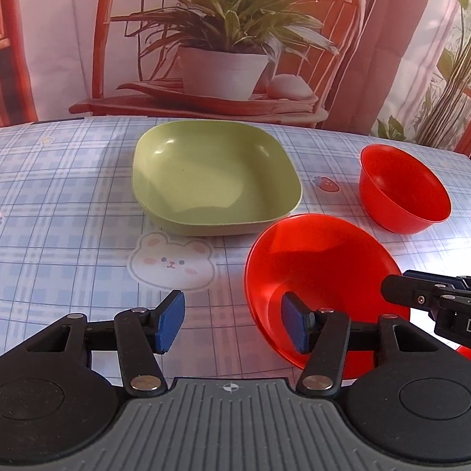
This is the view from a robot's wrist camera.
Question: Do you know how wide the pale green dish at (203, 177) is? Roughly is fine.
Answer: 5 inches

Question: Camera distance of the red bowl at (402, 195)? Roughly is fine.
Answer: 11 inches

